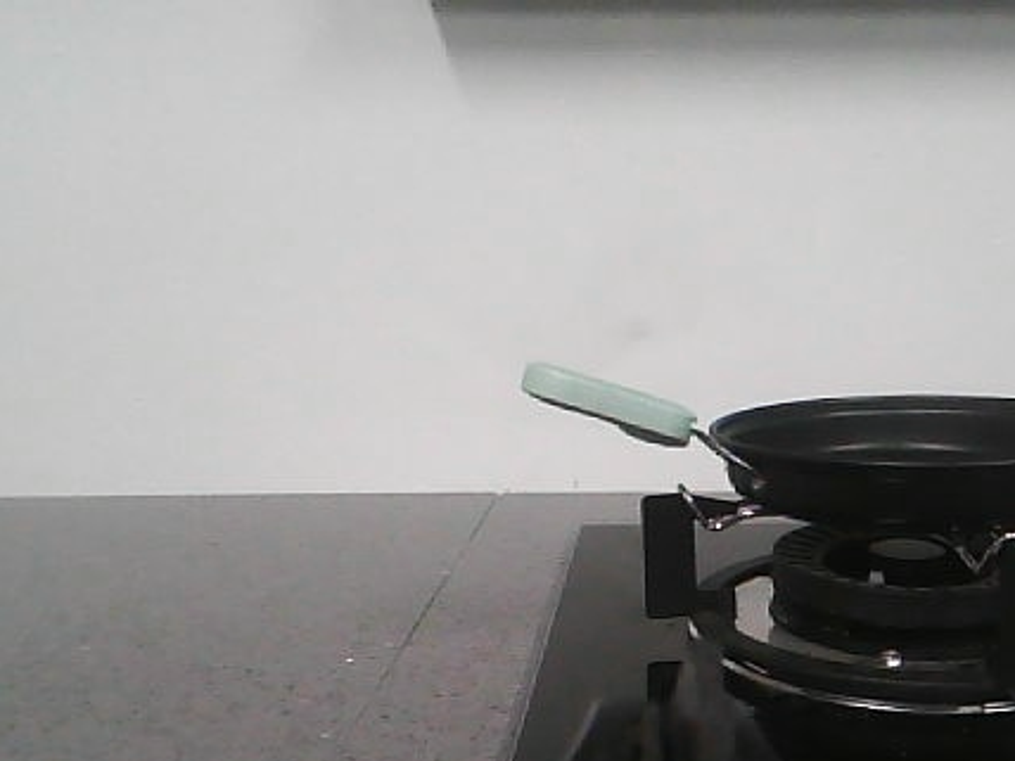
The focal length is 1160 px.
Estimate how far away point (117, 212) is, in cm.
69.4
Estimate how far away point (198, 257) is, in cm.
70.3
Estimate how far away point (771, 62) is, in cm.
67.5
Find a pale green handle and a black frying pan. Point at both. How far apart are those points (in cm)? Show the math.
Pale green handle: pixel (648, 416), depth ≈ 39.6 cm
Black frying pan: pixel (987, 484), depth ≈ 38.2 cm
Difference across the image ≈ 11.4 cm
Depth difference = 39.6 - 38.2 = 1.4 cm
Straight-line distance = √(difference across the image² + depth difference²) = √(11.4² + 1.4²) = 11.5 cm
